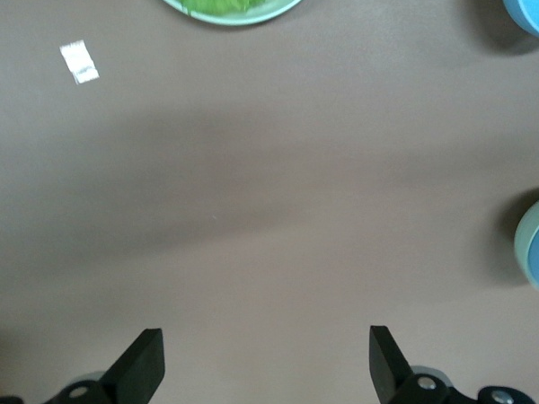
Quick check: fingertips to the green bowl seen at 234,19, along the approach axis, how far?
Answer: 16.3 centimeters
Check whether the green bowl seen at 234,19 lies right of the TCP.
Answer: No
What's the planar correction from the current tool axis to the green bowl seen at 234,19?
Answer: Left by 3.9 centimeters, then up by 21.2 centimeters
